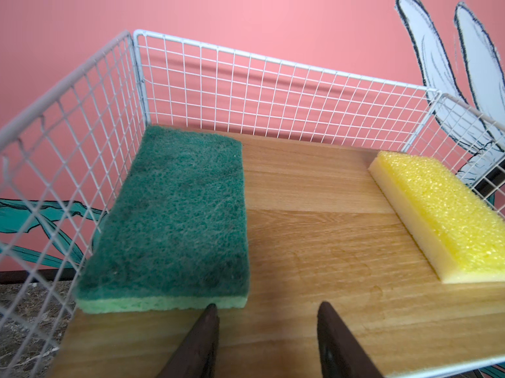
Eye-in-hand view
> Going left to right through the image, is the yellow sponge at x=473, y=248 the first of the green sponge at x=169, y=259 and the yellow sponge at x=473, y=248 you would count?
no
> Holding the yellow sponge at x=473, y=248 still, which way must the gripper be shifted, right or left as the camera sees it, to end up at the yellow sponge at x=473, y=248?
right
